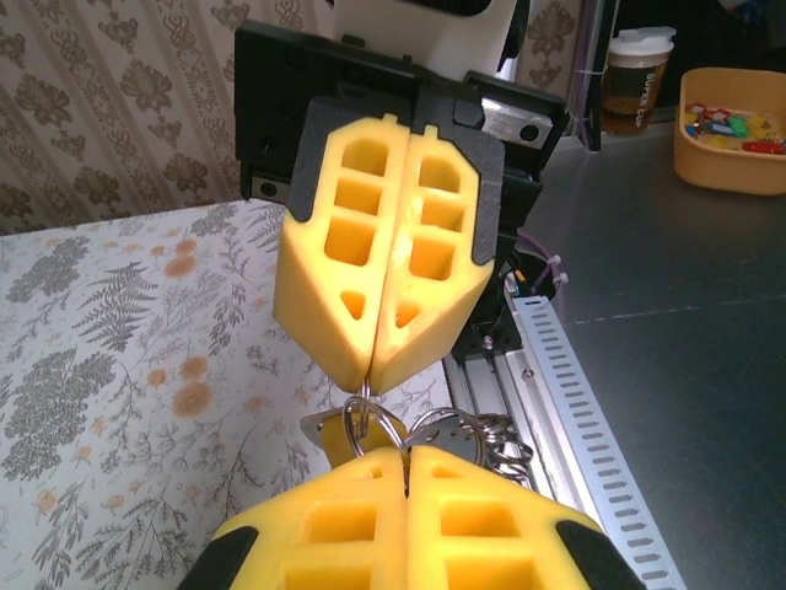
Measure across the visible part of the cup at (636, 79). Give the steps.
Actual size: about 8.0 cm
Edge pixels: (605, 74), (659, 83)
Apparent size = sqrt((659 - 605)^2 + (83 - 74)^2) = 55 px
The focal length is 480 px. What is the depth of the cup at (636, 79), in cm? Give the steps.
Depth = focal length * actual size / apparent size = 480 * 8.0 / 55 = 69.8 cm
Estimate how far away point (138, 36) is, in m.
0.604
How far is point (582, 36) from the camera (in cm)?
66.7
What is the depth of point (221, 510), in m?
0.401
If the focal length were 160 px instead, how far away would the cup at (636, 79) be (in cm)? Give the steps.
Depth = focal length * actual size / apparent size = 160 * 8.0 / 55 = 23.3 cm
